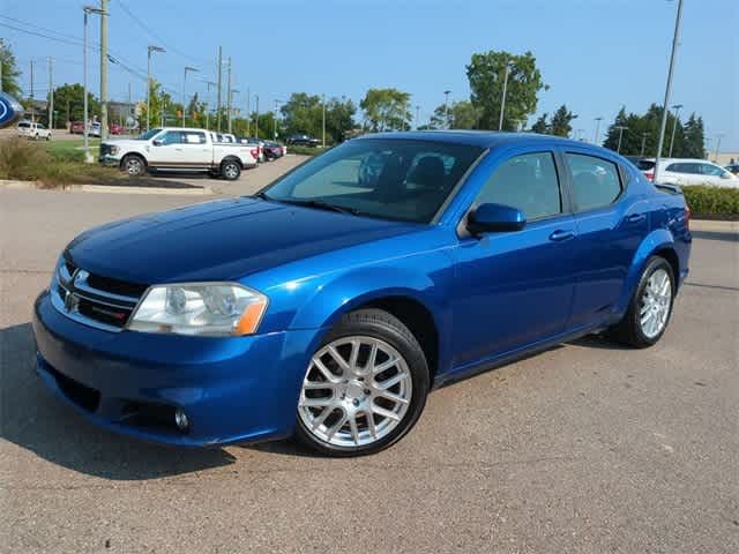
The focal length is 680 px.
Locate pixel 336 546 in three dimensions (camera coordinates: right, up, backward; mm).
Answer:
(-128, -1047, -2643)

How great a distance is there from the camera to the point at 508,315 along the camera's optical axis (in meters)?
3.91

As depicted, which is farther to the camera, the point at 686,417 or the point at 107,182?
the point at 107,182

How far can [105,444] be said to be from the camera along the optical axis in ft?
10.8

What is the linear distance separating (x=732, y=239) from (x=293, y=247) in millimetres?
14010

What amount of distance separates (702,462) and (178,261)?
2873 millimetres

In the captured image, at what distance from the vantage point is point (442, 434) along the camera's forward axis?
3709 mm

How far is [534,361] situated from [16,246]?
6.49m

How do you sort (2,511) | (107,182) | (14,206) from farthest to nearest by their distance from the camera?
(107,182) → (14,206) → (2,511)

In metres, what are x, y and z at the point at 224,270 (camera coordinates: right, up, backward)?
(-0.63, 0.03, -2.96)

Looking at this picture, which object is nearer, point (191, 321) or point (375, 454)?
point (191, 321)

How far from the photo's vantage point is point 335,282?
3092 millimetres

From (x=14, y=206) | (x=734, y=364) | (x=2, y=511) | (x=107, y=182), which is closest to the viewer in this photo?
(x=2, y=511)

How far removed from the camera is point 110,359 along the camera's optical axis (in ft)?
9.30

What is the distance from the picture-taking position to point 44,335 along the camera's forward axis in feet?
10.6

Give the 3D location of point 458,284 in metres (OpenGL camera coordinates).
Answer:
(0.47, -0.04, -3.57)

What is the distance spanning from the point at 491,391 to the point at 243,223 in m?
1.92

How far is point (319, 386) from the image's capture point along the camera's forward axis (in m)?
3.19

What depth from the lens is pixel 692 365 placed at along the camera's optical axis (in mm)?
5254

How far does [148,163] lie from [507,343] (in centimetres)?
2156

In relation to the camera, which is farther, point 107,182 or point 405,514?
point 107,182

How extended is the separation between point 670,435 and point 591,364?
1.21 m

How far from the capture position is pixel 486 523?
2863 mm
